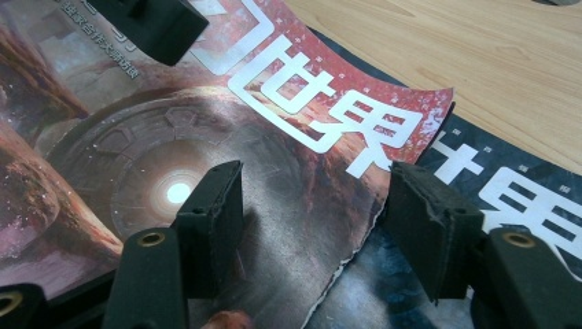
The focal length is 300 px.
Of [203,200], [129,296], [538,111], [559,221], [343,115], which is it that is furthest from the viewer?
[538,111]

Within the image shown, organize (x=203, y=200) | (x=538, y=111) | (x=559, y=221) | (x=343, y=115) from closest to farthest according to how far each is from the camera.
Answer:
(x=203, y=200) < (x=559, y=221) < (x=343, y=115) < (x=538, y=111)

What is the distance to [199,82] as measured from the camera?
0.501 feet

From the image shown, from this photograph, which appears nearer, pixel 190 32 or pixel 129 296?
pixel 129 296

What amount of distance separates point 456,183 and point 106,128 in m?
0.153

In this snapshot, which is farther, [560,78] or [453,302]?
[560,78]

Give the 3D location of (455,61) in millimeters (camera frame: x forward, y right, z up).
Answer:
(198, 110, 69)

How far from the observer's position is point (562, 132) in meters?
0.162

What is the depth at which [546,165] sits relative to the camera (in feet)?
0.381

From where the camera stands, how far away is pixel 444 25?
22.1 cm

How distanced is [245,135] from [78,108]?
79 mm

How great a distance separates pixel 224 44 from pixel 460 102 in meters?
0.141

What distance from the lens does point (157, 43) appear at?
10.9 centimetres

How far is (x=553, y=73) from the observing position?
7.42 inches

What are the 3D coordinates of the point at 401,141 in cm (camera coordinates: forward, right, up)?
(13.0, 4.9, 1.0)

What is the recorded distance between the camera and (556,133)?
16.2cm

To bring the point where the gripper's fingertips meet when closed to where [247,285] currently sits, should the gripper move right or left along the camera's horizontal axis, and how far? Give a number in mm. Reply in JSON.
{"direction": "left", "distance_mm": 21}

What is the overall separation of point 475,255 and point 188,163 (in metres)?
0.095

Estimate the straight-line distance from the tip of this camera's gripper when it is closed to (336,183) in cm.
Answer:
1.0

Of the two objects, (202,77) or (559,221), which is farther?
(202,77)

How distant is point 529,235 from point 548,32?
23.0 centimetres

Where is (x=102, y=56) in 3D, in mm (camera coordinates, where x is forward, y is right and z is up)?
(143, -91, 52)

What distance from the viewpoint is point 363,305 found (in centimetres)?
9.2

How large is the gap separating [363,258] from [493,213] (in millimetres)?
58

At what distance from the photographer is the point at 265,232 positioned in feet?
0.304

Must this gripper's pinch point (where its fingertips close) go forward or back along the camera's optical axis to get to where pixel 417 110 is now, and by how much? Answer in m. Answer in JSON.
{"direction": "forward", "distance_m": 0.024}

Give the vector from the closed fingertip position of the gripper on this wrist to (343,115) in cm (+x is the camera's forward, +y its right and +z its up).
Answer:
(3.2, 1.7, 3.0)
